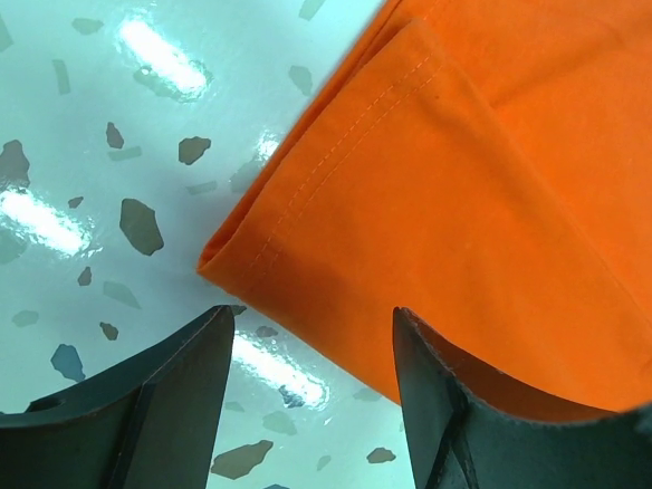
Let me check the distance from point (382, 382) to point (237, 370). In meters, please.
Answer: 0.064
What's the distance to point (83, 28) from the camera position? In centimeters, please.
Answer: 13.8
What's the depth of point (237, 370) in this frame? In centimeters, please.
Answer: 17.6
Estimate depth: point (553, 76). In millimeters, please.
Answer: 191
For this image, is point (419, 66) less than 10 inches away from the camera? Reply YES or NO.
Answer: YES.
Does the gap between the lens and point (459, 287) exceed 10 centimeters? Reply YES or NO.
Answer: YES.
